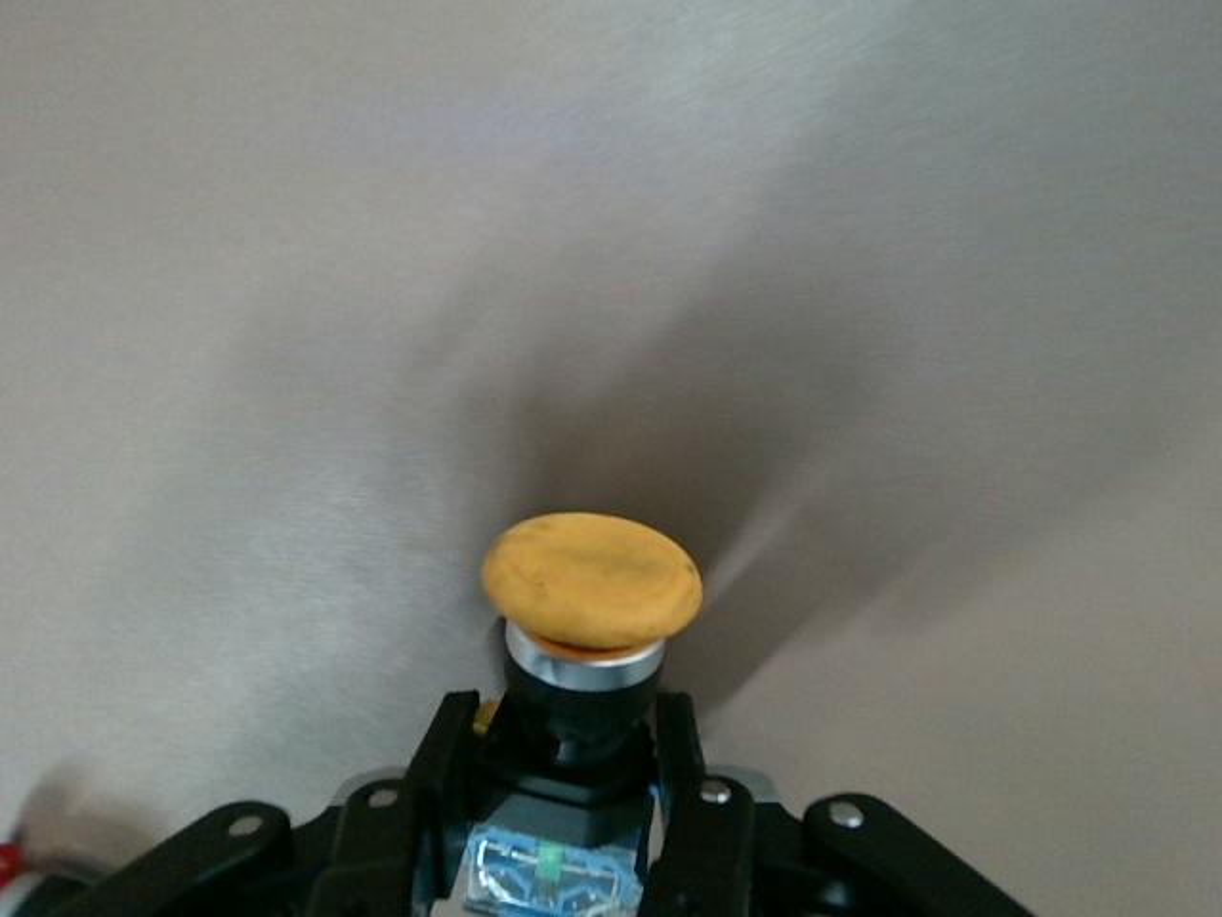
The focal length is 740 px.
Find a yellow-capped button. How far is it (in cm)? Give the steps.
Position in the image: (587, 581)
Opposite edges: (483, 566), (698, 597)
Size in pixels = √((698 − 483)² + (597 − 566)²) = 217 px
True size ≈ 3.8 cm
Depth = focal length × true size / size in pixels = 740 × 3.8 / 217 = 13.0 cm
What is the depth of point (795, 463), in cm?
15.2
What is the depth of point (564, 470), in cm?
15.4
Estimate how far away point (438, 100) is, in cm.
13.4
